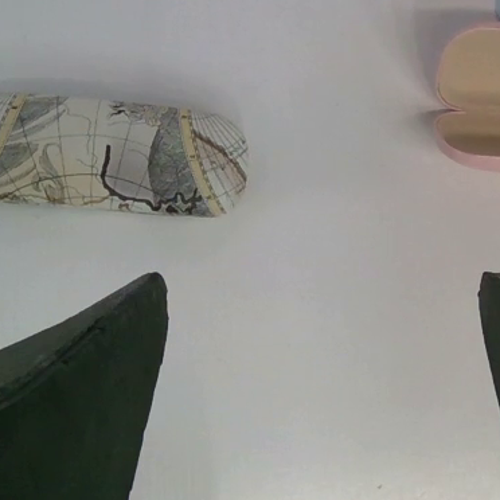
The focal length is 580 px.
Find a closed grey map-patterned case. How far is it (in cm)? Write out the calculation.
Position in the image: (98, 153)
Edges: (94, 207), (102, 99)
Apparent size = √((102 - 94)² + (207 - 99)²) = 108 px
Real size ≈ 5.9 cm
Distance from the camera = focal length × real size / apparent size = 580 × 5.9 / 108 = 31.7 cm
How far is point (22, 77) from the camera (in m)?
0.34
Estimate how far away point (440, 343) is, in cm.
35.7
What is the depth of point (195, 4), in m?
0.37
